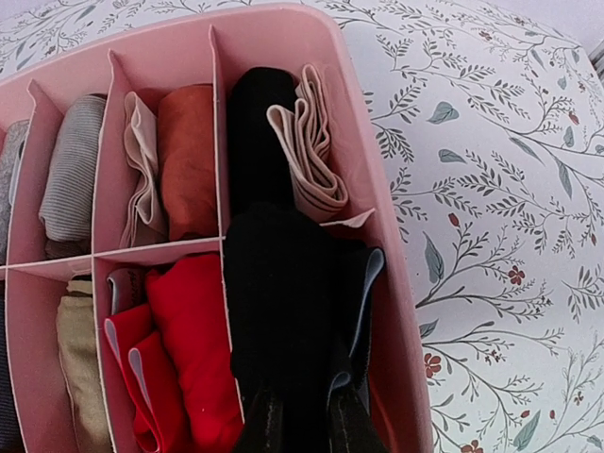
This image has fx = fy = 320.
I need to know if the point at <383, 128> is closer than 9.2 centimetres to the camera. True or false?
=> false
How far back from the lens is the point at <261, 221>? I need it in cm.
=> Depth: 10.7 centimetres.
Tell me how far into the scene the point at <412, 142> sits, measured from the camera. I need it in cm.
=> Depth: 21.6 centimetres.
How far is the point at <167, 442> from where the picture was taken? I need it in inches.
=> Looks like 4.3 inches.
